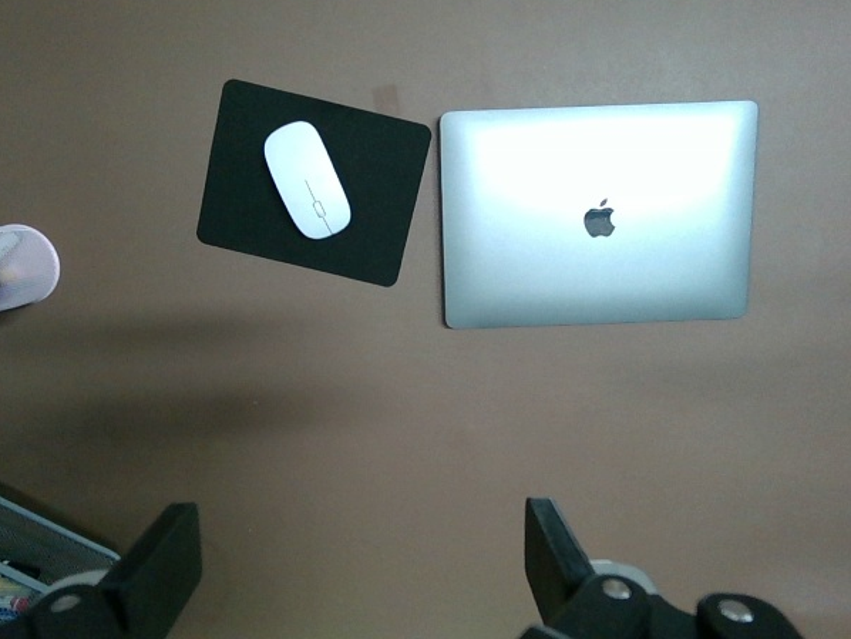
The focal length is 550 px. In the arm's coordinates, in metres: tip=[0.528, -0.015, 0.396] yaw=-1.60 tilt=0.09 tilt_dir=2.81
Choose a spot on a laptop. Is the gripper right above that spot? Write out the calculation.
Laptop: pixel (589, 215)
Spot straight below the gripper: (400, 295)
Error right in the picture ≈ 0.186 m
Error up in the picture ≈ 0.076 m
Picture right, in the arm's axes = (cos(yaw), sin(yaw)) = (cos(-1.60), sin(-1.60)) = (-0.029, -1.000)
Picture up, in the arm's axes = (-sin(yaw), cos(yaw)) = (1.000, -0.029)
Move = error right × picture right + error up × picture up = 0.186 × (-0.029, -1.000) + 0.076 × (1.000, -0.029) = (0.071, -0.188) m
Goal = tip + move = (0.528, -0.015) + (0.071, -0.188) = (0.599, -0.203) m
Length of the move = √(0.071² + (-0.188)²) = 0.201 m
Lined up (within 0.02 m)? 0.201 ≥ 0.02, so no
